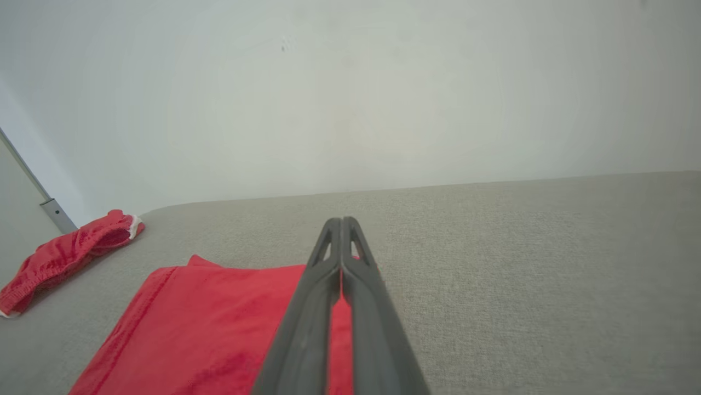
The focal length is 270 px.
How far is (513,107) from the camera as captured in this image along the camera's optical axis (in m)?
0.451

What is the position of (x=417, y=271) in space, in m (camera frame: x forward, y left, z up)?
(0.243, -0.060, -0.050)

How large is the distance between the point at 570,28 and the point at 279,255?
0.525 m

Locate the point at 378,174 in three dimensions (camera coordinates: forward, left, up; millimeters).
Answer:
(577, -59, 91)

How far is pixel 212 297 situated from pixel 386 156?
425mm

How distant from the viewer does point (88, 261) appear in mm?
401

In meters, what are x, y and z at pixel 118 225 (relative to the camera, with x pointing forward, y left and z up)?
(0.421, 0.376, -0.014)

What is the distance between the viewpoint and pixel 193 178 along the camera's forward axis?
0.725m

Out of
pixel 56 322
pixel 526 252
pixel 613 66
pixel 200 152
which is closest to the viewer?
pixel 526 252

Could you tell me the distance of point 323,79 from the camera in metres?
0.509

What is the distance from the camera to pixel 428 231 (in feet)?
0.962

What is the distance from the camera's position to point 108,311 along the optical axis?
11.41 inches

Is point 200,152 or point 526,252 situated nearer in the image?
point 526,252

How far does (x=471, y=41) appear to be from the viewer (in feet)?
1.383

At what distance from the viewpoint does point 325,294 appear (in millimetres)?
76

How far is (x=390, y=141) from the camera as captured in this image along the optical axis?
1.755 ft

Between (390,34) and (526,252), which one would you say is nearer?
(526,252)

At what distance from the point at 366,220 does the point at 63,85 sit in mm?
962

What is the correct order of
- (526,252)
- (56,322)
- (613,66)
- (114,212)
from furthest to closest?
(114,212), (613,66), (56,322), (526,252)

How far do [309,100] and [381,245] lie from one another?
382 millimetres

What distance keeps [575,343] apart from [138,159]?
3.223ft

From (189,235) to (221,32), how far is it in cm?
40.7
